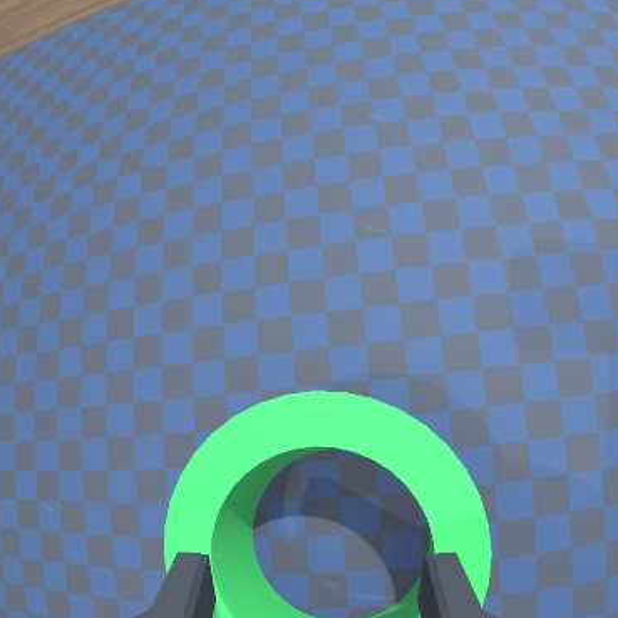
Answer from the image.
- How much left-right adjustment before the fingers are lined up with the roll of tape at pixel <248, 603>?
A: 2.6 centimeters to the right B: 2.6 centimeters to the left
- B
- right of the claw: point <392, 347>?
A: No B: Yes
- B
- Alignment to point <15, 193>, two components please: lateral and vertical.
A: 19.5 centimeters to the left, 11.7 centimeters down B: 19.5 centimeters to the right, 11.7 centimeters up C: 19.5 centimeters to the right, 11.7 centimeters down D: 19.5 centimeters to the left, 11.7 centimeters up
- D
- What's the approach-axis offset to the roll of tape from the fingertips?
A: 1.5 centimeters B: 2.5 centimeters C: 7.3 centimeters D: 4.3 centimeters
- B
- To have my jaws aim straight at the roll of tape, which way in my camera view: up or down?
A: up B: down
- B
